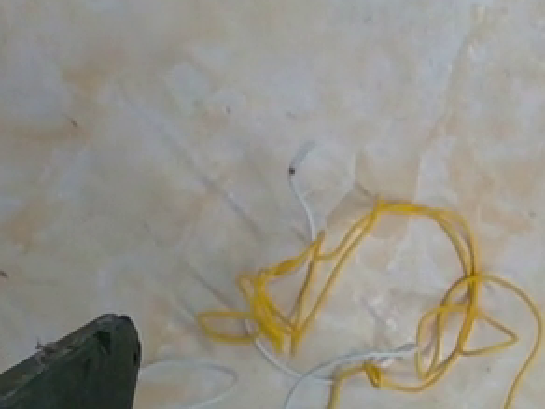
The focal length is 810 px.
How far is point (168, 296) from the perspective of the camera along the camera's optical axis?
0.29 metres

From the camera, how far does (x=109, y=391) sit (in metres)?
0.14

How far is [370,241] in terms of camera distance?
0.30m

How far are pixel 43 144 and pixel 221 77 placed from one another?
2.52 inches

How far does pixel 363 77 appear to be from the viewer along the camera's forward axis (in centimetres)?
29.5

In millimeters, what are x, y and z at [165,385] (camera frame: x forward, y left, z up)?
(294, 38, -65)

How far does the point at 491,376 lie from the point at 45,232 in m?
0.17

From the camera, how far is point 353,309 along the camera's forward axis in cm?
30.1

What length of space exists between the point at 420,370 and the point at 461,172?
78mm

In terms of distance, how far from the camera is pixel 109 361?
137 millimetres

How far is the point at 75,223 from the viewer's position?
0.29m

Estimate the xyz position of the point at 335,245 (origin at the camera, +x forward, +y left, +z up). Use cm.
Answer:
(29.8, -2.4, -1.5)

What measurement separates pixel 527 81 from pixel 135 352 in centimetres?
20.7

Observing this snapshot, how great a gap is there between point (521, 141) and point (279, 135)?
3.72 inches

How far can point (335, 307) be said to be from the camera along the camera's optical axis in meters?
0.30

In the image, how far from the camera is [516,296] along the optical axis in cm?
30.9

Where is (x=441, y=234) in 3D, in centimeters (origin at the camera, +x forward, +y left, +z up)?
(30.3, -6.5, -1.1)
